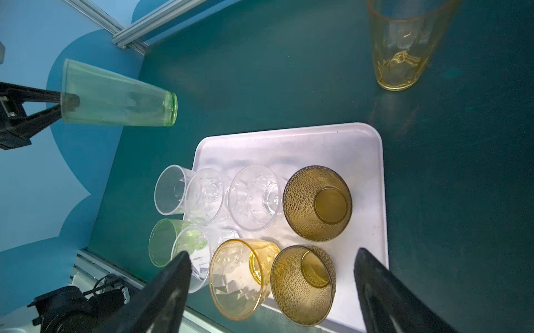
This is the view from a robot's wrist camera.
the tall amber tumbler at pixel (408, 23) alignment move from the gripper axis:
right by 0.14 m, up by 0.12 m
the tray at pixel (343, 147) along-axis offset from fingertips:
0.22 m
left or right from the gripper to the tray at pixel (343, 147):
right
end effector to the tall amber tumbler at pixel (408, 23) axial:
0.16 m
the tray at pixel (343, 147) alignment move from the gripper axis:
right by 0.12 m, down by 0.03 m
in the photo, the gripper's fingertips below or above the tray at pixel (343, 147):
below
